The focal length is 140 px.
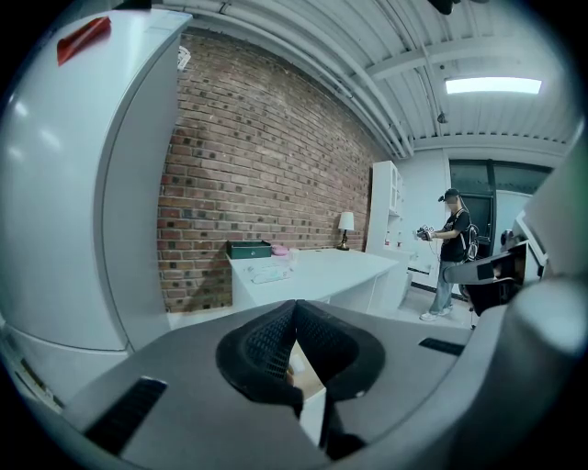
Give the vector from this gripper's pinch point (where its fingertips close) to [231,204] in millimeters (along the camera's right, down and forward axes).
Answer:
(-425, -247, 726)

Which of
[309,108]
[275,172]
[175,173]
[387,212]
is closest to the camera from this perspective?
[175,173]

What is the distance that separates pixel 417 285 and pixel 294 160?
3.59 m

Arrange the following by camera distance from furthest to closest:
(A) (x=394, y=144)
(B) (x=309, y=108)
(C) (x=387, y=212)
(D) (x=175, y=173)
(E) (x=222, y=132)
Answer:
(A) (x=394, y=144), (C) (x=387, y=212), (B) (x=309, y=108), (E) (x=222, y=132), (D) (x=175, y=173)

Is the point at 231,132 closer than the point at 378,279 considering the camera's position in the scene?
Yes

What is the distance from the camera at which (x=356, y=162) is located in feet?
5.51

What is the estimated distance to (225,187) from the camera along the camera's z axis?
79.6 centimetres

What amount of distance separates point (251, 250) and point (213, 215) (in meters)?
0.32

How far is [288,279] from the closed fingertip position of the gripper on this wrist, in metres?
0.50

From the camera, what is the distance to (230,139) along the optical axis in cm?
75.3

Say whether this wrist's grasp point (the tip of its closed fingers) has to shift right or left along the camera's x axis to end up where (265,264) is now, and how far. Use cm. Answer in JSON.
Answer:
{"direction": "left", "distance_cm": 17.9}

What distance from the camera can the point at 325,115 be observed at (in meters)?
1.24

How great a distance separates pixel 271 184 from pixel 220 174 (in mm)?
362

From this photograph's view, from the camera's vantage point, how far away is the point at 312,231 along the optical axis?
1.31 m

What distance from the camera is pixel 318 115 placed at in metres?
1.17

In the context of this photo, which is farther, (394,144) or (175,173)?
(394,144)

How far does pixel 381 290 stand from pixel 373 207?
1.23m

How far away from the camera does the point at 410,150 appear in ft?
6.91

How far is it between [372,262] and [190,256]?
129.8 centimetres

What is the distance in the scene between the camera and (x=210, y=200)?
0.75 metres

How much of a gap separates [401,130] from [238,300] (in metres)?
3.08

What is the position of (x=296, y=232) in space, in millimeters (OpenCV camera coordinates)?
(-4, -13, 1194)

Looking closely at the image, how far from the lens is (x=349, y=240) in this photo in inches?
68.99

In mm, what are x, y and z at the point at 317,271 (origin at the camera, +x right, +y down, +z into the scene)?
(113, 203, 738)

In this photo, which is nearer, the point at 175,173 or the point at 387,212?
the point at 175,173

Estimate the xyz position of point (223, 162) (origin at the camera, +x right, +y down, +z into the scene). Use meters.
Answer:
(-0.461, -0.451, 0.761)

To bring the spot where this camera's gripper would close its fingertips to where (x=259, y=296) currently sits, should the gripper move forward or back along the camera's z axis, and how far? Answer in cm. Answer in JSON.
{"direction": "forward", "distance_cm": 31.3}
